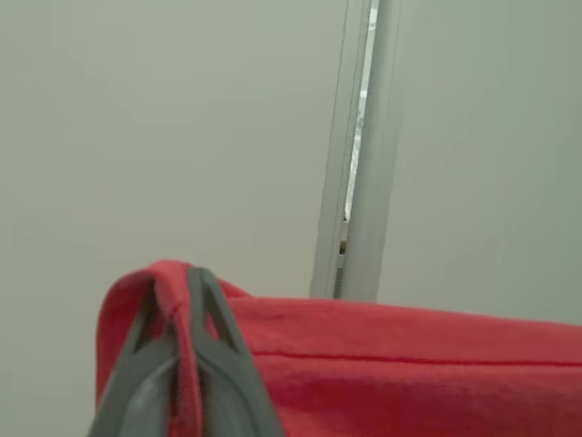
> So how far away from us is the point at 82,208 in this picture? (in inches) Number only.
13.8
> camera-to-point at 391,96 minus camera-to-point at 123,62? (in inches) Number only.
3.5
> From this vantage point, how far off is the point at 337,61? (in inches) Number only.
16.2
> depth from camera for the point at 123,128
(in inches) Number only.
13.8
> Report the depth value at the point at 388,49. (in inches) Number only.
17.0
> Is the point at 213,234 less than 7 inches away from where the picture was taken?
no
